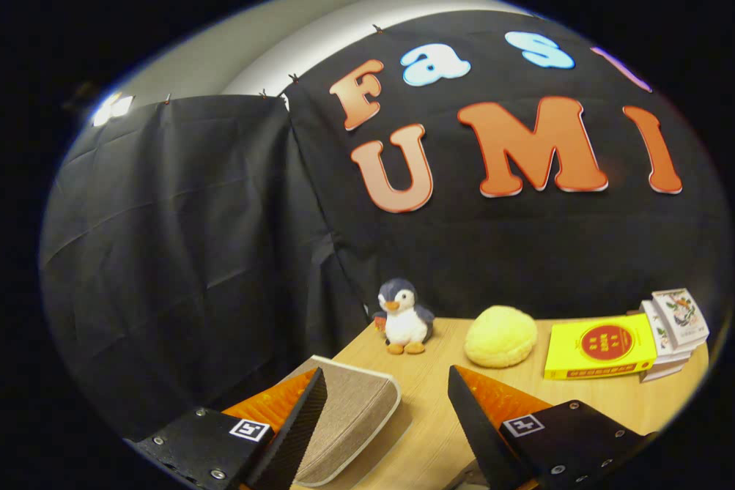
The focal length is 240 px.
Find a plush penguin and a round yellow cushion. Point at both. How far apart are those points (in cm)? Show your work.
Plush penguin: pixel (404, 315), depth ≈ 61.6 cm
Round yellow cushion: pixel (501, 335), depth ≈ 44.4 cm
Difference across the image ≈ 19.4 cm
Depth difference = 61.6 − 44.4 = 17.2 cm
Total distance = √(difference across the image² + depth difference²) = √(19.4² + 17.2²) = 25.9 cm
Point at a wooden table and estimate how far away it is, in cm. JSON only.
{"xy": [424, 447], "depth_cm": 31.8}
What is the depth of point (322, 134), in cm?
81.3
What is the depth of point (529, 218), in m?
0.547
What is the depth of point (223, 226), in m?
0.697
